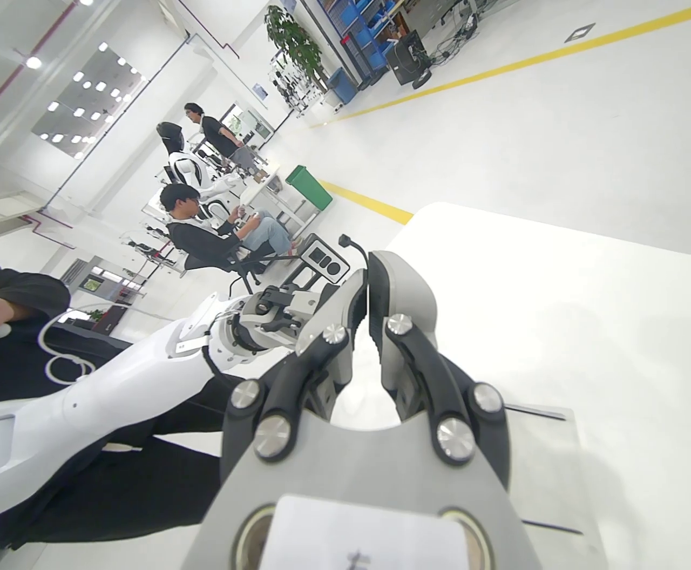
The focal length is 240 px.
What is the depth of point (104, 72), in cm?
432.1
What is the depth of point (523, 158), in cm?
133.9
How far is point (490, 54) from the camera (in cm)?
224.8
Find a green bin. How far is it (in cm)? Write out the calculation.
Position in the image: (298, 178)
Edge pixels: (292, 171), (329, 203)
Size in the image = sqrt((329 - 292)^2 + (203 - 171)^2) = 49 px
Actual size: about 50.3 cm
Depth = focal length * actual size / size in the image = 240 * 50.3 / 49 = 246.4 cm
